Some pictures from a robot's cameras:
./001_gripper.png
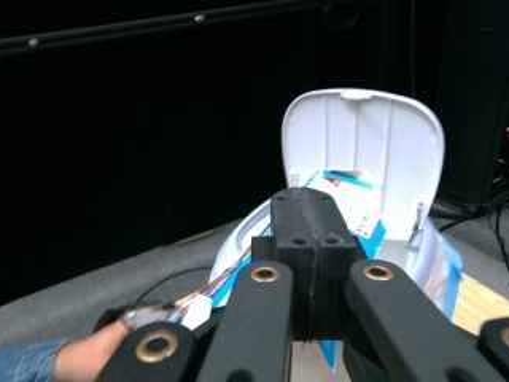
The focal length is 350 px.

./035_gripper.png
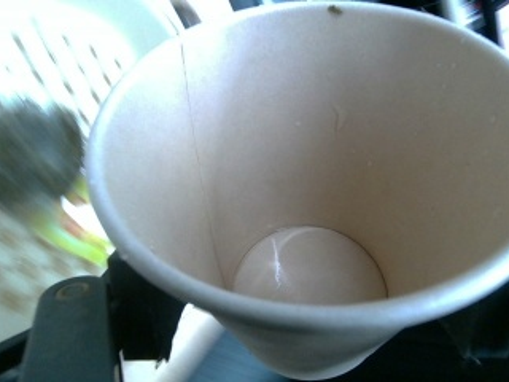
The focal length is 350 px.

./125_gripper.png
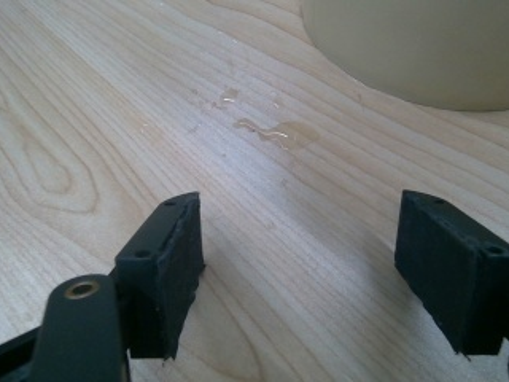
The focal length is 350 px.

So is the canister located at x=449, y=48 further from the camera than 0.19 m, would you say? No
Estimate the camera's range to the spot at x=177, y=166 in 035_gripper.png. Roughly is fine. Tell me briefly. Depth: 0.1 m.
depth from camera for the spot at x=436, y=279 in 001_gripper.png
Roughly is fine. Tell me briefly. Close to 0.3 m.
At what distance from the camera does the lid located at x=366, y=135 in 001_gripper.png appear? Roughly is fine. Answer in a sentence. The lid located at x=366, y=135 in 001_gripper.png sits about 0.3 m away.
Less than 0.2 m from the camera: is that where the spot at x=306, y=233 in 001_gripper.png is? Yes
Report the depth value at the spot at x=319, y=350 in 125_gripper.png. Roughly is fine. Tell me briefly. About 0.1 m from the camera.
